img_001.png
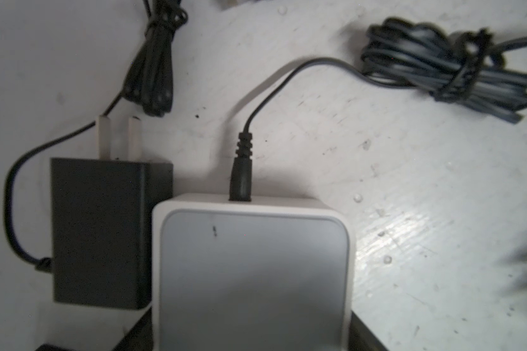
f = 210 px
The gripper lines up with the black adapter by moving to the left.
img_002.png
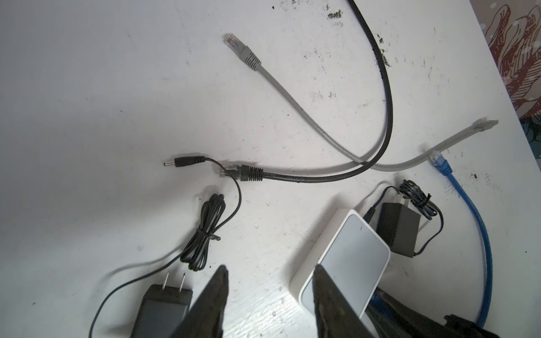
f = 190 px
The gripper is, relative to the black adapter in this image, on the left.
